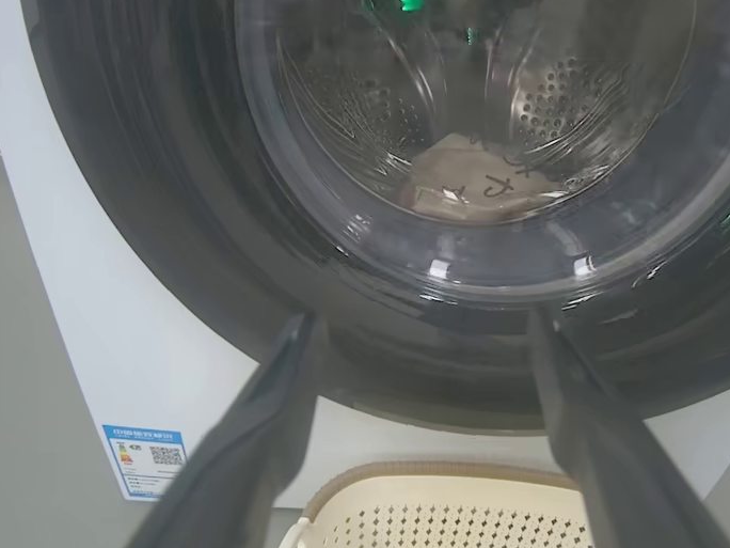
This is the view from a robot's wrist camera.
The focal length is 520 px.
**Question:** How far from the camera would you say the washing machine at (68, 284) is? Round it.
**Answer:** approximately 41 centimeters

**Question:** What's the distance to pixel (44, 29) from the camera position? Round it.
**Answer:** approximately 26 centimeters

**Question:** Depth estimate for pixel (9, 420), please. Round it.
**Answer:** approximately 67 centimeters

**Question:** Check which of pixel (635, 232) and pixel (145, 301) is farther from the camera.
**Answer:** pixel (145, 301)

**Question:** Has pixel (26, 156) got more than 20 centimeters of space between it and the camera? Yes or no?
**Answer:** yes

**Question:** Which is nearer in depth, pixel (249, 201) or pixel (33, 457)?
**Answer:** pixel (249, 201)

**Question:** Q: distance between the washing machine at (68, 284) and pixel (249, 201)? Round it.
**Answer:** approximately 17 centimeters

